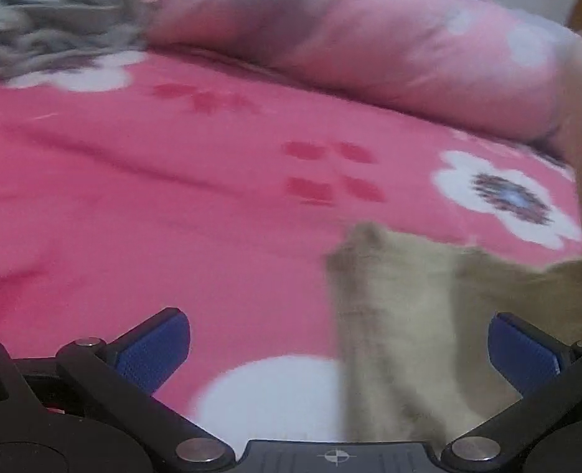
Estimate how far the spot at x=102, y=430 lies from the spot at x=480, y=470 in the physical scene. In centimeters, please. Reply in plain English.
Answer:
Approximately 5.8 cm.
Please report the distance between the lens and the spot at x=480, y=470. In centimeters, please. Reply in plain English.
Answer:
It's 5.7 cm away.
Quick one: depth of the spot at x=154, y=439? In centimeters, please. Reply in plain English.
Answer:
Roughly 6.7 cm from the viewpoint.
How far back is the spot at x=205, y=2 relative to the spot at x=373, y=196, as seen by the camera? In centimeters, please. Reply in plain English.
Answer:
10.8 cm.
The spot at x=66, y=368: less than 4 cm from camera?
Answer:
No.
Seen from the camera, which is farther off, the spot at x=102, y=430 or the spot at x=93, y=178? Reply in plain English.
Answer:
The spot at x=93, y=178 lies farther out.
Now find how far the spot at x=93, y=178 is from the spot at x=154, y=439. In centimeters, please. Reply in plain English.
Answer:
Best guess: 26.2 cm.
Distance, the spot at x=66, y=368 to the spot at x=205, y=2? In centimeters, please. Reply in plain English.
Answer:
I'd say 56.7 cm.
